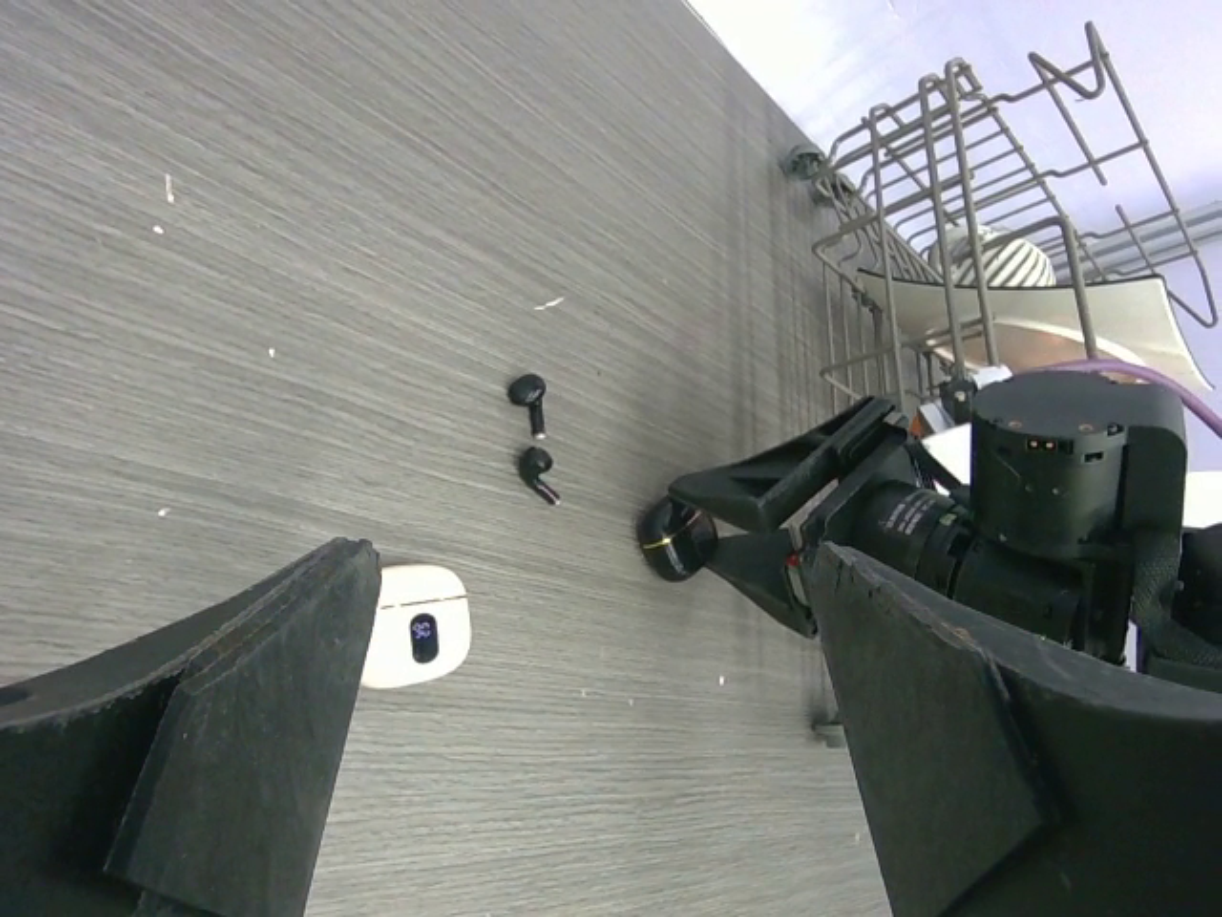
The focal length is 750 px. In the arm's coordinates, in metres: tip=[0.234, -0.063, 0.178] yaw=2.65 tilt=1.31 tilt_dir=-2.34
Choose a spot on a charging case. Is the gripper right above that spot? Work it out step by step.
Charging case: pixel (422, 621)
Spot straight below the gripper: (254, 621)
Error right in the image ≈ 0.053 m
Error up in the image ≈ 0.002 m
Image right, in the arm's axes = (cos(yaw), sin(yaw)) = (cos(2.65), sin(2.65)) = (-0.882, 0.472)
Image up, in the arm's axes = (-sin(yaw), cos(yaw)) = (-0.472, -0.882)
Move = error right × image right + error up × image up = 0.053 × (-0.882, 0.472) + 0.002 × (-0.472, -0.882) = (-0.048, 0.023) m
Target = tip + move = (0.234, -0.063) + (-0.048, 0.023) = (0.186, -0.040) m
Length of the move = √((-0.048)² + 0.023²) = 0.053 m
Lined up (within 0.02 m)? 0.053 ≥ 0.02, so no
